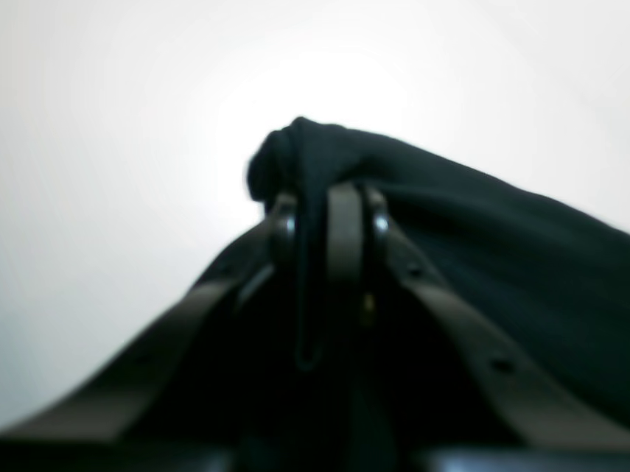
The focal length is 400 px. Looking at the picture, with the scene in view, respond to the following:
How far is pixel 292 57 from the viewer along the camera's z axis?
0.909ft

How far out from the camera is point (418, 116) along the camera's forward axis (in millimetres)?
277

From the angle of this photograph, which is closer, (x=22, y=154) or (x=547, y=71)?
(x=22, y=154)

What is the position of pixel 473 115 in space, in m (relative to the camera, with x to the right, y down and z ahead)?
(0.113, -0.086, 0.284)

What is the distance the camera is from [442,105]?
283 millimetres

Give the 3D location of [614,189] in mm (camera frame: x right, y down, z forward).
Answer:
(216, -33, 283)

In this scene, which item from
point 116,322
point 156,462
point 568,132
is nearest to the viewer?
point 156,462

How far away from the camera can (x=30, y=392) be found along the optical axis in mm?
189

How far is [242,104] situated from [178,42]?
0.206 feet

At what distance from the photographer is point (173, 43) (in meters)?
0.266

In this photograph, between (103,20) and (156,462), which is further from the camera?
(103,20)

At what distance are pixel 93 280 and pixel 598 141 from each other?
352 mm

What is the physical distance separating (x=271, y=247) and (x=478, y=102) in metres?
0.253

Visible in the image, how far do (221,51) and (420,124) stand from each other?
144 millimetres

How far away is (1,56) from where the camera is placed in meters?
0.244

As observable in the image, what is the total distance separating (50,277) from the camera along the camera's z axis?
20.7 cm

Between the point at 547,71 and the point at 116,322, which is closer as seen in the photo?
the point at 116,322

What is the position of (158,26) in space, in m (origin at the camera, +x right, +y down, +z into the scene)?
(-0.105, -0.141, 0.269)

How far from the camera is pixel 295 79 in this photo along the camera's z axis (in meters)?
0.271

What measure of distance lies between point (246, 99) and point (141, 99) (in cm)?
6.4

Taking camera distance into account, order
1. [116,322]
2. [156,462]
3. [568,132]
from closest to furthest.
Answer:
[156,462] → [116,322] → [568,132]

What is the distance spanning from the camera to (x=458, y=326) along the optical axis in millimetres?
69

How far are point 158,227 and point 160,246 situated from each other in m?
0.011
